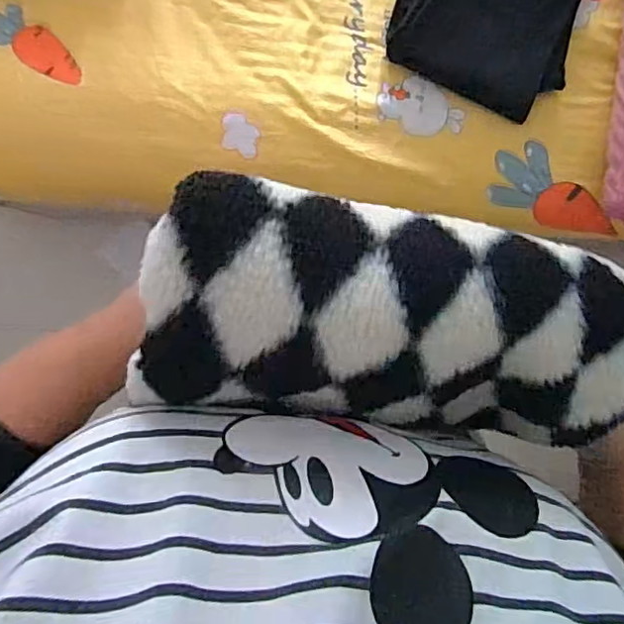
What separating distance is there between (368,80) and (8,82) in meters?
0.516

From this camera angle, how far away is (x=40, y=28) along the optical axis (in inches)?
36.27

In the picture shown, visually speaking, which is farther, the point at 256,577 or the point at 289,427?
the point at 289,427

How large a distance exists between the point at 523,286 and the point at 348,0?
80.1 cm

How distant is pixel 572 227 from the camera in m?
0.957

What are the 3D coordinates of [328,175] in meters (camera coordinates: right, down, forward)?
(0.029, -0.211, 0.939)

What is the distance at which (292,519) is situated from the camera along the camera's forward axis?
249mm

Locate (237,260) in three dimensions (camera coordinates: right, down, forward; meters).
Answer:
(-0.029, -0.021, 0.250)

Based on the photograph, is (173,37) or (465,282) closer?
(465,282)

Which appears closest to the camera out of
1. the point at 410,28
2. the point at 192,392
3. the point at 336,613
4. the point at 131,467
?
the point at 336,613

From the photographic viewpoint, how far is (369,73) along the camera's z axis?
3.026 feet

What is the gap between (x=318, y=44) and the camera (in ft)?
3.019

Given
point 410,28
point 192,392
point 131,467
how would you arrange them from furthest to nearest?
1. point 410,28
2. point 192,392
3. point 131,467

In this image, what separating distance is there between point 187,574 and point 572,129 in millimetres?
916

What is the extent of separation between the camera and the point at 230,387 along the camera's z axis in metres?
0.284

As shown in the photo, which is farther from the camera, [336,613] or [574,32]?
[574,32]

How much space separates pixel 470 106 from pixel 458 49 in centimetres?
8.4

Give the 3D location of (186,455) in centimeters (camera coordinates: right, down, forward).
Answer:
(-5.2, 6.1, 26.6)

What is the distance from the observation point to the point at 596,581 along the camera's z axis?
24.7 cm

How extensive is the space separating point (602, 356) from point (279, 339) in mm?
156

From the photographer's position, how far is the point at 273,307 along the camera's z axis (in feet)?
0.830

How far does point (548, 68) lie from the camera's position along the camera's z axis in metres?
0.881

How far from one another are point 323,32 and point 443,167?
0.271 metres
